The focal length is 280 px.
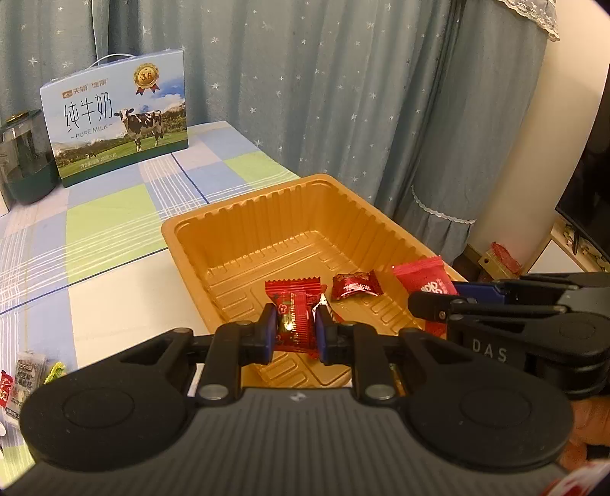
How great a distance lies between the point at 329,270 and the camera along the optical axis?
324mm

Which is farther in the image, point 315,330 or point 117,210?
point 117,210

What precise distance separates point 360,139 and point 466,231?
68.4cm

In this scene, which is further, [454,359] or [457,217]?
[457,217]

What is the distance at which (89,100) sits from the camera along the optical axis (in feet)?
1.134

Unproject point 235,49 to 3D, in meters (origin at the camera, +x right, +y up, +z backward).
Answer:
(-0.163, 0.510, -0.618)

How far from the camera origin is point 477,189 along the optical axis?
3.426 ft

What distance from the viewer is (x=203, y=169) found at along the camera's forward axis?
1.528 ft

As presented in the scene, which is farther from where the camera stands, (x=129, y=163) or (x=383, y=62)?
(x=383, y=62)

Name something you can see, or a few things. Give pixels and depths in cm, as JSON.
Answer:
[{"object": "red candy", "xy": [291, 316], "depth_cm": 14.3}, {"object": "curtain", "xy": [324, 83], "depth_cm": 89.8}, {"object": "counter", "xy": [114, 214], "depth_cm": 35.7}, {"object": "milk box", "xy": [114, 115], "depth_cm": 39.2}, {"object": "orange tray", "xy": [243, 236], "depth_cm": 31.4}]

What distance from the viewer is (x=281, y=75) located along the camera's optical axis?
2.399 feet

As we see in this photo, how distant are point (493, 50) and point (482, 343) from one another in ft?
3.644

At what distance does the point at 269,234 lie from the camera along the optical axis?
334mm

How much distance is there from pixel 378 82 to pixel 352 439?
3.625 feet

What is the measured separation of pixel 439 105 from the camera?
1.016 m

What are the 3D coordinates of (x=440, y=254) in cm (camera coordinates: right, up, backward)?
(71.0, -6.5, -128.5)

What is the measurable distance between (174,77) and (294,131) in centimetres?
58.6

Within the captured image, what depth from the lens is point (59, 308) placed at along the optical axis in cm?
23.1
